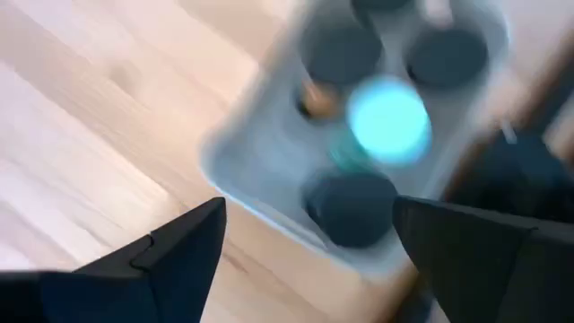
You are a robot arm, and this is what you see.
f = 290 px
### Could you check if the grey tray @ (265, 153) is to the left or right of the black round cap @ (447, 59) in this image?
left

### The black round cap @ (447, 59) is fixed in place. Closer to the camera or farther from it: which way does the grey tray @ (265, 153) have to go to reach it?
closer

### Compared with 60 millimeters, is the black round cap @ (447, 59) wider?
no

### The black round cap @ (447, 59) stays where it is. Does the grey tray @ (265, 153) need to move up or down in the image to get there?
up

